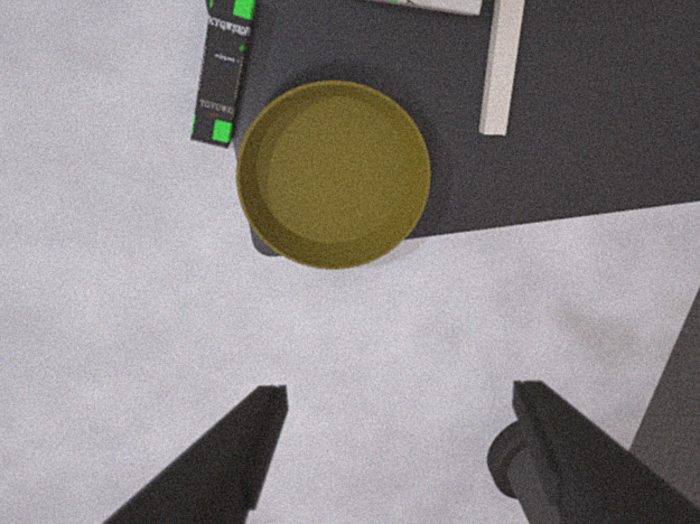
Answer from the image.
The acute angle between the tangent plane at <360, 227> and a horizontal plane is 0°.
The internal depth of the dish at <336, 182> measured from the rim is 2.1 centimetres.
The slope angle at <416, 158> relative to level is 67°.
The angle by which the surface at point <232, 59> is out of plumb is 90°.
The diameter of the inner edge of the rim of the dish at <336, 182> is 11.5 centimetres.
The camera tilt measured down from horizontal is 65°.
